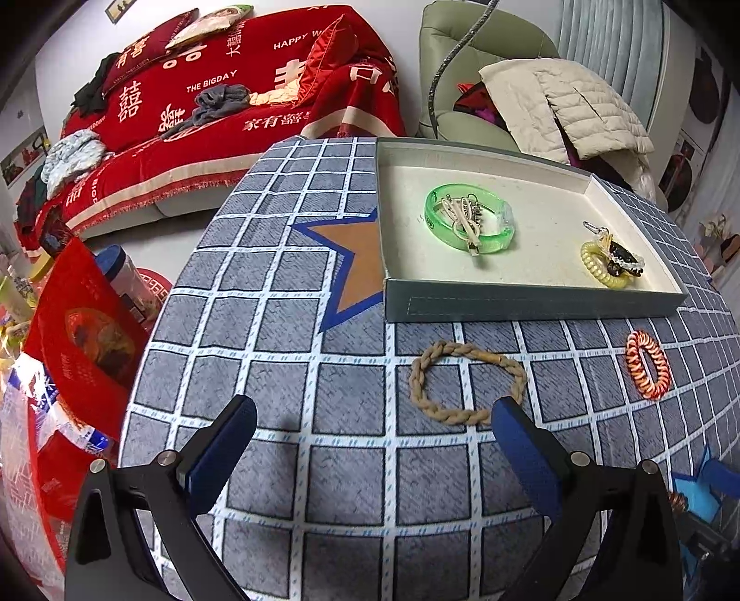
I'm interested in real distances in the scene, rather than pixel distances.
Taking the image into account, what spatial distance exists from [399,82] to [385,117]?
31.85 inches

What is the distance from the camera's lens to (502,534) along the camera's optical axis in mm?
92

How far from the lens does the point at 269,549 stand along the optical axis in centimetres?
8.8

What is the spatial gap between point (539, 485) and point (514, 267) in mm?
158

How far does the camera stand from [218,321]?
0.158 metres

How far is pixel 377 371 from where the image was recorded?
0.468ft

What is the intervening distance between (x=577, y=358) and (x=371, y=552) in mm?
157

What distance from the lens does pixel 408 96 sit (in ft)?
3.873

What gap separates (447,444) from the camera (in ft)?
0.394

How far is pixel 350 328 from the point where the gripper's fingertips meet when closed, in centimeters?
4.0

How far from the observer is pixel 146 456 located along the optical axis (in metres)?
0.105

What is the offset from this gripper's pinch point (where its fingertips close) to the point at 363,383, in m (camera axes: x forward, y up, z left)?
(0.007, 0.002, 0.005)

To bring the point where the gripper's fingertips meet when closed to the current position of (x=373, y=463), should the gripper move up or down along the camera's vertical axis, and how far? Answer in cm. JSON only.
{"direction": "down", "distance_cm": 3.1}

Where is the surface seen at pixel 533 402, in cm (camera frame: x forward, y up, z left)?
(13.0, -4.6, -8.5)

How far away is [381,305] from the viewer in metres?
0.167

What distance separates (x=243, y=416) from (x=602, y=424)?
186mm

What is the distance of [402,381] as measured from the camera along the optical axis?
0.139m

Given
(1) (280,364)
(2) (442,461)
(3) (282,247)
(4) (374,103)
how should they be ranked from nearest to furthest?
(2) (442,461)
(1) (280,364)
(3) (282,247)
(4) (374,103)

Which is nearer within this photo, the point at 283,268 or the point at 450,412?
the point at 450,412

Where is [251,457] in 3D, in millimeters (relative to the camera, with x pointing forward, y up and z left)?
(114, -66, 57)

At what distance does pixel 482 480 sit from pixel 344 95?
86.9 cm

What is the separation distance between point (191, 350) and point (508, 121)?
758 millimetres

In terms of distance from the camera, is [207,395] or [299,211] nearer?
[207,395]

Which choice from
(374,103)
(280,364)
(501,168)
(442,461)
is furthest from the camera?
(374,103)

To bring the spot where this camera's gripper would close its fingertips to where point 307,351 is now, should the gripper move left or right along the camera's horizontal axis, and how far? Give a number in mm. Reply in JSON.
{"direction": "left", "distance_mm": 34}

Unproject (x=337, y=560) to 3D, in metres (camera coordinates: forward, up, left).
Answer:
(0.087, -0.103, 0.015)

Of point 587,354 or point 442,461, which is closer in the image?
point 442,461
